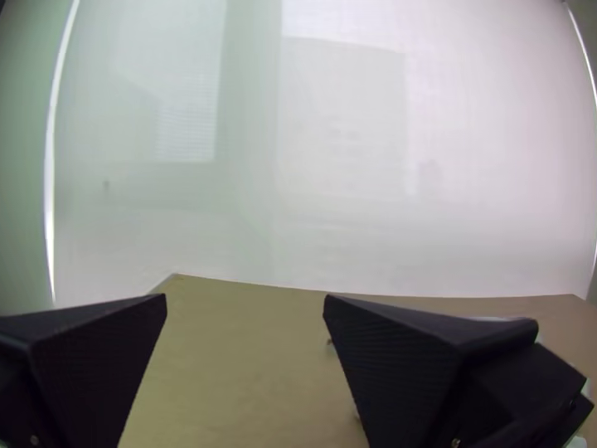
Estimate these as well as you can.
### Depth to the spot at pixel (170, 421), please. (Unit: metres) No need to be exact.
0.19 metres

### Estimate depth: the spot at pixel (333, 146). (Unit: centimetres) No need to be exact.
56 centimetres

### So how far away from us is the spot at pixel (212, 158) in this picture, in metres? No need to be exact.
0.56 metres

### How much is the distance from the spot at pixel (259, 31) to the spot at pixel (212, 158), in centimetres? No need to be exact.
31 centimetres

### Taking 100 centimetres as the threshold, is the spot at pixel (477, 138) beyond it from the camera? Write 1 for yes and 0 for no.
0

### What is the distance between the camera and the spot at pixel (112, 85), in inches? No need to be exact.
21 inches

